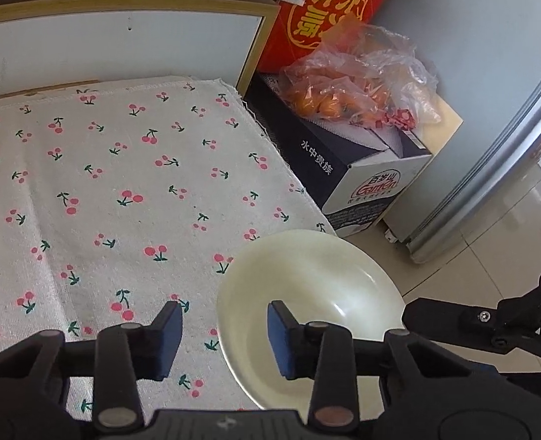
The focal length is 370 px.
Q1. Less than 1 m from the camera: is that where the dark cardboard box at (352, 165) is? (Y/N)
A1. Y.

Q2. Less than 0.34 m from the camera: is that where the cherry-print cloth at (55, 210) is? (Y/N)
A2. Y.

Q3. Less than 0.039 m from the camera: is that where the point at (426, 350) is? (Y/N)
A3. N.

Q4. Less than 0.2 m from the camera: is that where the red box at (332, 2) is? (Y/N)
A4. N.

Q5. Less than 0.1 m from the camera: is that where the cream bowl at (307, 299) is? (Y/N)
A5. N.

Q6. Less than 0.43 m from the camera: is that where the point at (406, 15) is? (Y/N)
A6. N.

